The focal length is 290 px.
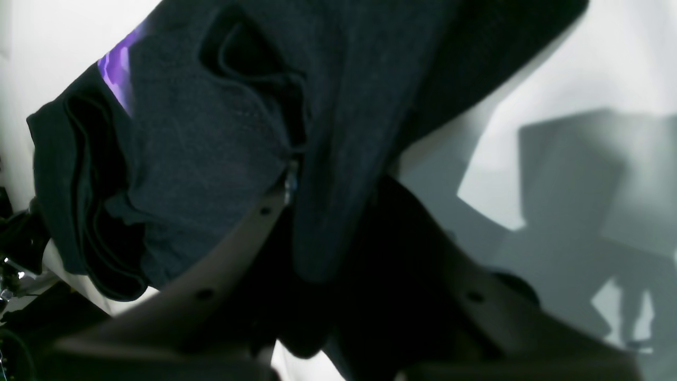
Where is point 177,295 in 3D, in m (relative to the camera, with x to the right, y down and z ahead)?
(-0.032, 0.021, 0.057)

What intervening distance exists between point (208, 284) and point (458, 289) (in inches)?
2.02

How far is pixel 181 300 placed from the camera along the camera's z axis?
55mm

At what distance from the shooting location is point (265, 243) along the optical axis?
7.2 cm

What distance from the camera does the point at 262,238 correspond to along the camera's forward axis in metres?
0.07

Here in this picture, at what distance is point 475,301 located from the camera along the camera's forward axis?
5.6cm

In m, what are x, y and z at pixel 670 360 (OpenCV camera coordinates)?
(0.121, 0.062, 0.102)

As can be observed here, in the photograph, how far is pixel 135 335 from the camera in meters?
0.05

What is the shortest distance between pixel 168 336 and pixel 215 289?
12 millimetres

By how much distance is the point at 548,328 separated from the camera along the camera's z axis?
50 millimetres

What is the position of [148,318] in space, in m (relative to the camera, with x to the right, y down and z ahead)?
(-0.034, 0.023, 0.051)

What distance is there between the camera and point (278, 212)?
0.08m

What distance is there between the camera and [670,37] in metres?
0.08

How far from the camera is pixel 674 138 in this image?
3.36 inches
